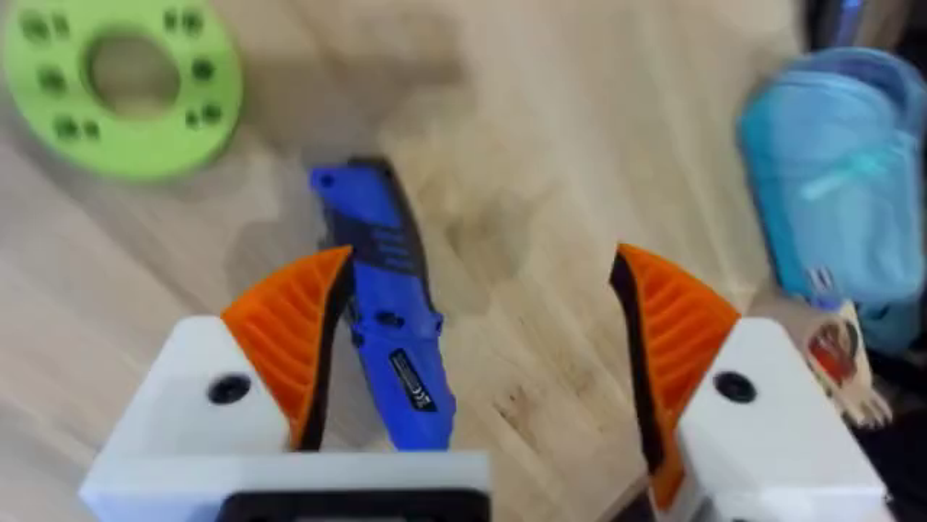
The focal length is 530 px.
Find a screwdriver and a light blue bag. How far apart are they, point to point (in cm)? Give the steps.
Screwdriver: pixel (386, 326), depth ~ 30.9 cm
Light blue bag: pixel (832, 173), depth ~ 38.3 cm
Difference across the image ~ 32.7 cm
Depth difference = 38.3 - 30.9 = 7.4 cm
Distance = sqrt(difference across the image**2 + depth difference**2) = sqrt(32.7**2 + 7.4**2) = 33.5 cm
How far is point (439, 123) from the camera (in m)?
0.322
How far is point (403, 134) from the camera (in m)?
0.315
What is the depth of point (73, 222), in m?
0.260
